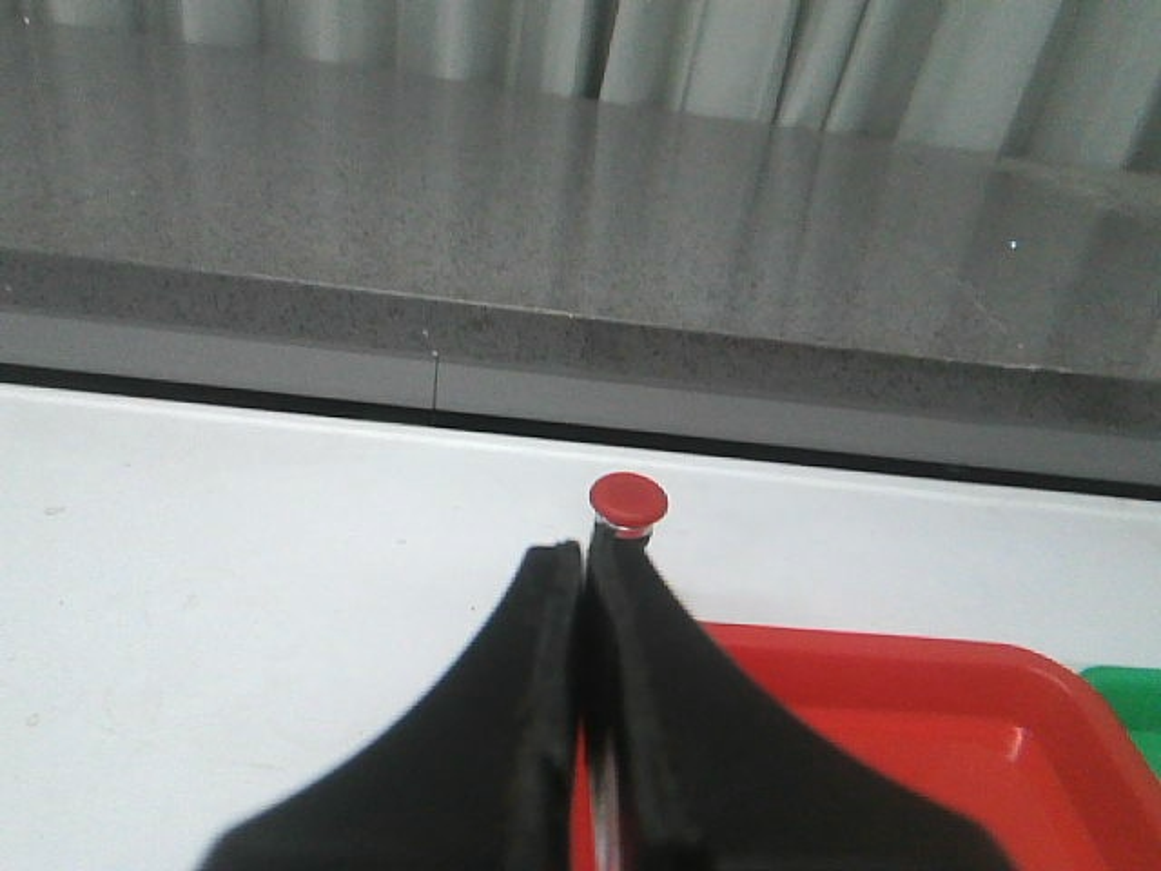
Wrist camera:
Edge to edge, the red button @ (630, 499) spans 37 mm.
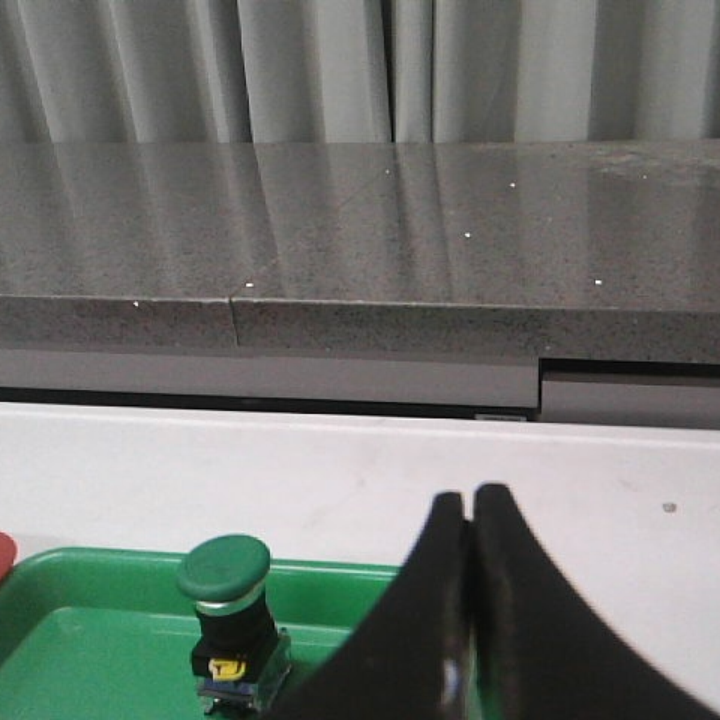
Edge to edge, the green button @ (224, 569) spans 37 mm.
